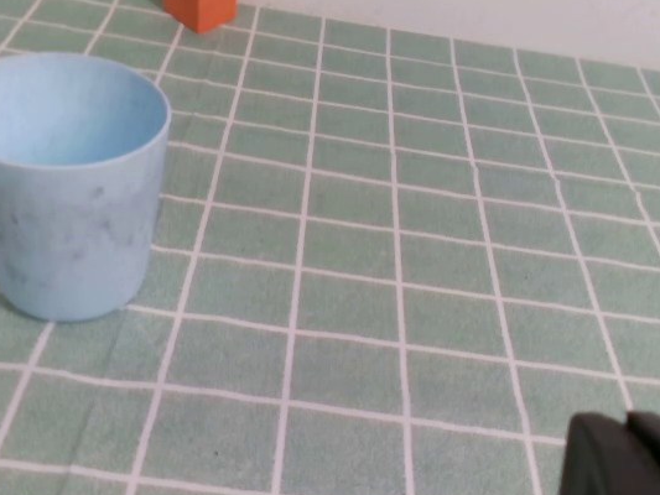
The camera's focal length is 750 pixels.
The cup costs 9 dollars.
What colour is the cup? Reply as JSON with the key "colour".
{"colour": "light blue"}
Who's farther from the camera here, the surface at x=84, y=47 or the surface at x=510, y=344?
The surface at x=84, y=47
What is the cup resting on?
The cup is on a cloth with a pattern of lines.
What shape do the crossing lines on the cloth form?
A grid of squares
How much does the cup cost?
9 dollars
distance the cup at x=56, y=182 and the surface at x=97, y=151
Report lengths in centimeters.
Approximately 7 cm
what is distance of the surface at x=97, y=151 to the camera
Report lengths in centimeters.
Approximately 32 cm
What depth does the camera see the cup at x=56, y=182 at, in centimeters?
Approximately 26 cm
